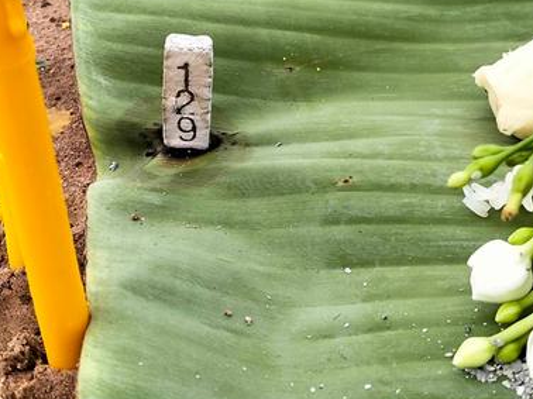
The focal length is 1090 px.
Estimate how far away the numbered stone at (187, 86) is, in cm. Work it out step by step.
Opposite edges: (189, 34), (185, 152)
Real size ≈ 2.5 cm
Apparent size = √((189 − 185)² + (152 − 34)²) = 118 px
Depth = focal length × real size ÷ apparent size = 1090 × 2.5 ÷ 118 = 23.1 cm
